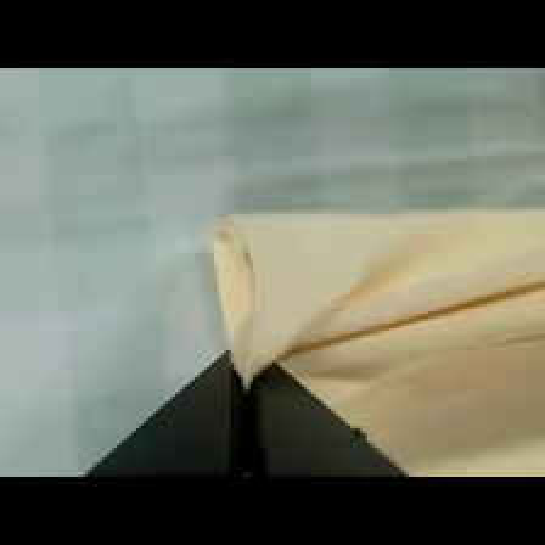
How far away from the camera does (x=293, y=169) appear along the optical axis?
0.854ft

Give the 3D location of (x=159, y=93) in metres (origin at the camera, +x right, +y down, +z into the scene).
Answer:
(-0.041, -0.081, 0.252)

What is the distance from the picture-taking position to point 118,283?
0.244 m

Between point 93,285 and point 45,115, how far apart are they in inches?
2.90

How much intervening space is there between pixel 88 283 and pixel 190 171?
0.212ft

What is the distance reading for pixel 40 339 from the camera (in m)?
0.238

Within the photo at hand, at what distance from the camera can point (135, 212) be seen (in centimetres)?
24.6

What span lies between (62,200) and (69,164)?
0.051 feet

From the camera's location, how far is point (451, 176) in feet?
0.900

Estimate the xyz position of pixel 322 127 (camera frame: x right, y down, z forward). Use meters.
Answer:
(0.031, -0.070, 0.265)

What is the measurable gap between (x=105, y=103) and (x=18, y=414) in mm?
134

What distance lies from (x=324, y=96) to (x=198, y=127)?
0.197ft

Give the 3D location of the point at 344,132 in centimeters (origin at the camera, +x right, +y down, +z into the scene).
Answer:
(4.1, -6.8, 26.7)

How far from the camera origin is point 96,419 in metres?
0.241

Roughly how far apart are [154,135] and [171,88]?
0.072 feet

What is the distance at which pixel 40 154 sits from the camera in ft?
0.791

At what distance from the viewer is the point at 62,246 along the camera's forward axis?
241mm

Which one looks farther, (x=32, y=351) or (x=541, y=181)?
(x=541, y=181)

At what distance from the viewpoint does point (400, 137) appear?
270mm
